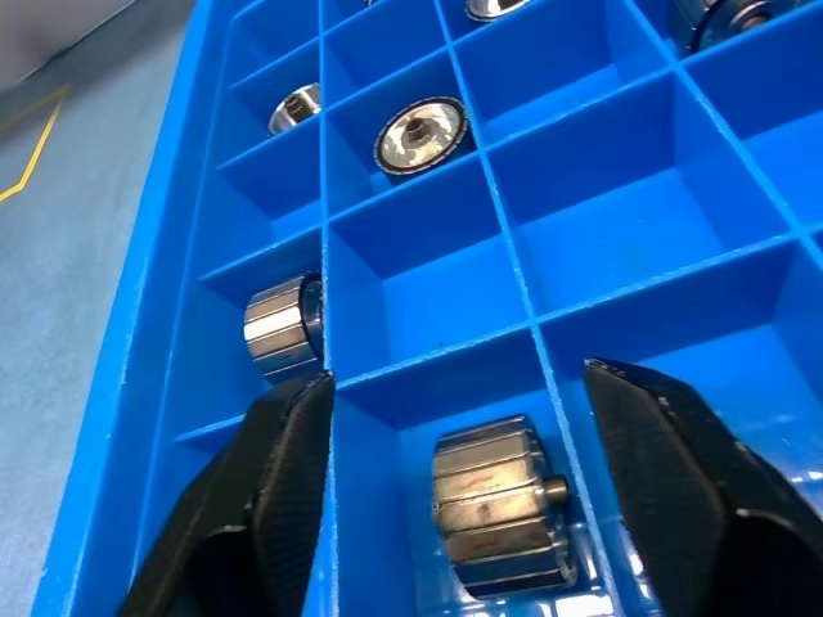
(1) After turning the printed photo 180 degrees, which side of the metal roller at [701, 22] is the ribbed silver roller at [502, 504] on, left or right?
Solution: right
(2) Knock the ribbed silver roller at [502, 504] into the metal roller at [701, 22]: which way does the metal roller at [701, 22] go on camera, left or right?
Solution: right
